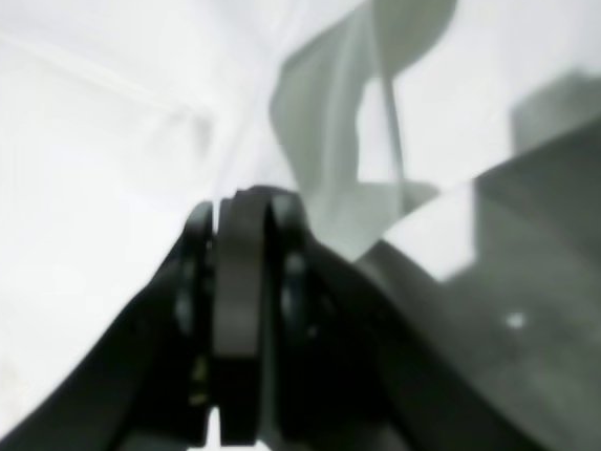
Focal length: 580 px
Operator: I need to know if the spot at pixel (42, 360) is closer than 600 mm to the camera. Reply YES or NO.
Robot: YES
Operator: The spot at pixel (152, 21) — depth? Reply in plain English.
Robot: Depth: 247 mm.
Operator: For this image, is the spot at pixel (490, 433) less than 100 mm away from the camera? Reply YES or NO.
Robot: YES
Operator: distance from camera to the spot at pixel (248, 38)? Reply in plain English.
Robot: Roughly 244 mm from the viewpoint.
